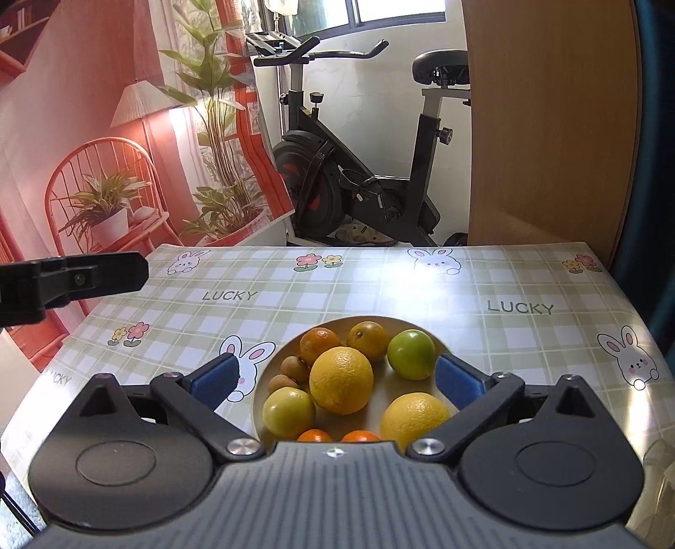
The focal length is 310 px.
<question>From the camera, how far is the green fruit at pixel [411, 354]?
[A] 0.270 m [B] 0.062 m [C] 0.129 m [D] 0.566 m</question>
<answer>A</answer>
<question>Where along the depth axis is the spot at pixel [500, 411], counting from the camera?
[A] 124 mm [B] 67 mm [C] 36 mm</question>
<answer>B</answer>
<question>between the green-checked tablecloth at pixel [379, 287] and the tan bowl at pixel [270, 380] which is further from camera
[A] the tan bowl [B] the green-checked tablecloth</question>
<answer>B</answer>
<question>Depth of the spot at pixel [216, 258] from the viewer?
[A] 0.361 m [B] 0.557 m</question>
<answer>B</answer>
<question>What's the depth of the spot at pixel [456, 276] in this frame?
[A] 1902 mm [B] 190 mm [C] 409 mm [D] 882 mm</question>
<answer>C</answer>
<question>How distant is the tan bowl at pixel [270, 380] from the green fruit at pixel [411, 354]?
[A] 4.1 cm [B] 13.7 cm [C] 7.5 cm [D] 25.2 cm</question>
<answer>B</answer>
